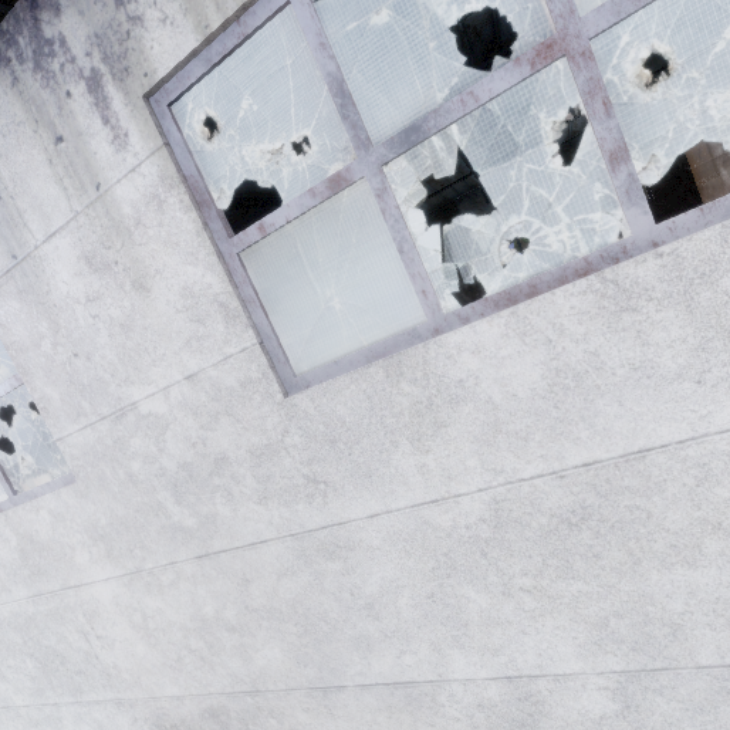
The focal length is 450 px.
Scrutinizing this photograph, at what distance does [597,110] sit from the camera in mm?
2140

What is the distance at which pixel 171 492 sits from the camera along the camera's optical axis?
3672mm

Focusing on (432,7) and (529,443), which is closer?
(529,443)

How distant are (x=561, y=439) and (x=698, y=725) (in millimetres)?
1916

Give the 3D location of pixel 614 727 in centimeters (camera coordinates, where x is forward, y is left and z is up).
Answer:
(281, -157, -229)

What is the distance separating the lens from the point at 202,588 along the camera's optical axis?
12.6 feet

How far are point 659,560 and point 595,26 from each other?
2.69 m

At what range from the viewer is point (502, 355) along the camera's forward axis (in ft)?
8.21

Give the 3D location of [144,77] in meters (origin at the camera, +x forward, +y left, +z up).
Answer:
(2.85, 1.36, 1.77)

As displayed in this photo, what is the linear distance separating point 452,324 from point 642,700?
2554 mm

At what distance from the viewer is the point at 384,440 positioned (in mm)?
2882

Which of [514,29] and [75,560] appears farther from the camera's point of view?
[514,29]

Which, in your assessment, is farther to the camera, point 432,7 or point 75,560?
point 432,7

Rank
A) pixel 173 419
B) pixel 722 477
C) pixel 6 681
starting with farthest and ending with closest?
pixel 6 681 > pixel 173 419 > pixel 722 477

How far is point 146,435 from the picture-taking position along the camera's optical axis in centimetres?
361

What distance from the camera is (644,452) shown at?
7.76 feet

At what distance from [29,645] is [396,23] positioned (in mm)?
8576

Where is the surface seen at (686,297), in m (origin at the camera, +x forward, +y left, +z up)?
(2.14, -1.52, 0.31)

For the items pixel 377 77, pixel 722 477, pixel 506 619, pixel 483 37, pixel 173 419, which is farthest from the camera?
pixel 483 37

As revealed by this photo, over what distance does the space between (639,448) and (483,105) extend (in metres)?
1.94

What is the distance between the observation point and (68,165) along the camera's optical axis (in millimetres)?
3222

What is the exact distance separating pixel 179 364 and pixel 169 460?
0.84 metres

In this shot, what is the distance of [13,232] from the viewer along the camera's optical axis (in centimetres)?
357
